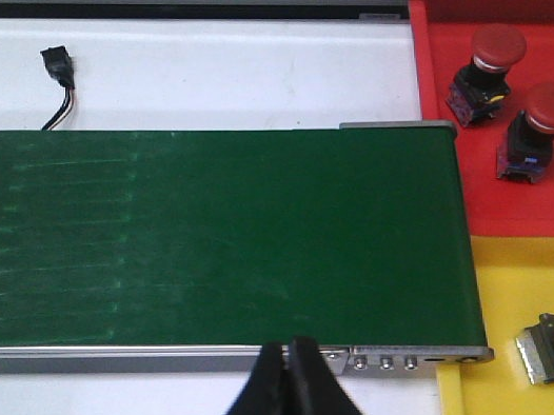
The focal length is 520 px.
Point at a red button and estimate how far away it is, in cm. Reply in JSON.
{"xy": [497, 43], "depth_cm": 37.3}
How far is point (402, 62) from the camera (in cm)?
47.0
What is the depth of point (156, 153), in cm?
34.8
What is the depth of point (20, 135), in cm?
35.5
